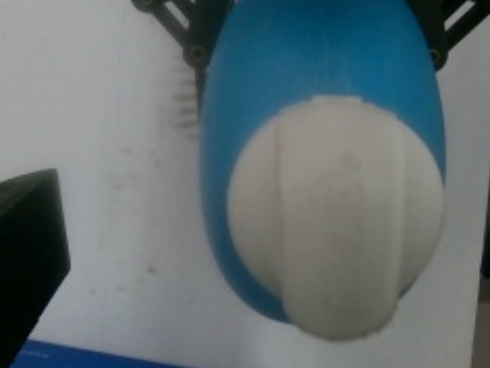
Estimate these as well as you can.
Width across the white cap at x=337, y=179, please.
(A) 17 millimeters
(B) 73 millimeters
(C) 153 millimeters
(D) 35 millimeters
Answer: (D) 35 millimeters
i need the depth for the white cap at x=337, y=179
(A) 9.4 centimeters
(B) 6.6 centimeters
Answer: (B) 6.6 centimeters
